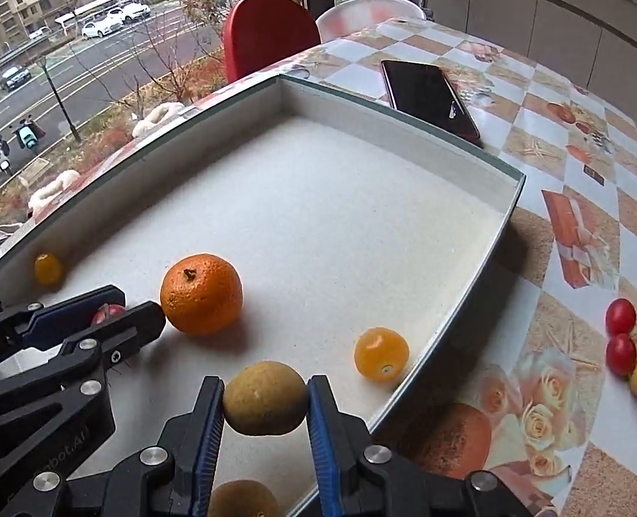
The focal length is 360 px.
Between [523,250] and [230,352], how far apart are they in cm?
18.7

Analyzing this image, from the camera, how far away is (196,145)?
249 millimetres

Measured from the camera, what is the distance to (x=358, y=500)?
0.064 m

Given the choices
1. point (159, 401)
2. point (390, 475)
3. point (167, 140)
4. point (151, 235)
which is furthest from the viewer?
point (167, 140)

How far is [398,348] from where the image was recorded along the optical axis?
142mm

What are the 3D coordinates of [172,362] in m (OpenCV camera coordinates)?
(-0.068, 0.048, 0.153)

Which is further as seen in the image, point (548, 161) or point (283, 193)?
point (548, 161)

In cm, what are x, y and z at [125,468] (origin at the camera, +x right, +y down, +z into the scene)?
(-4.1, 4.6, 6.1)

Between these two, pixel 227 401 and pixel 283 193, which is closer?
pixel 227 401

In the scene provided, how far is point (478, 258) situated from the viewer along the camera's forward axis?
19.7 centimetres

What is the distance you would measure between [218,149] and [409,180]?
0.470 feet

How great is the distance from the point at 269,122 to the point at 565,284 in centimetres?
25.2

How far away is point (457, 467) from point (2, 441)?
17.2 cm

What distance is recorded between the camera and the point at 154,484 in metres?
0.061

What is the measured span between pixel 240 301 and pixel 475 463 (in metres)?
0.131

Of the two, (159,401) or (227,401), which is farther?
(159,401)

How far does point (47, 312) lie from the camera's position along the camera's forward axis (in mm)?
125

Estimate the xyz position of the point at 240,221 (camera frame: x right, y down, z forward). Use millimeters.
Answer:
(-46, -22, 211)

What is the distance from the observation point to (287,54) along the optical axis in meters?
0.906

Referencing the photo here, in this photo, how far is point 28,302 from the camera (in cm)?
17.3

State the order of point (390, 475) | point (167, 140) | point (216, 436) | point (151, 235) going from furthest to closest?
point (167, 140)
point (151, 235)
point (216, 436)
point (390, 475)

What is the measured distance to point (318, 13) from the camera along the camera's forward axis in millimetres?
1162

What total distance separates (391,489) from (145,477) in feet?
0.175
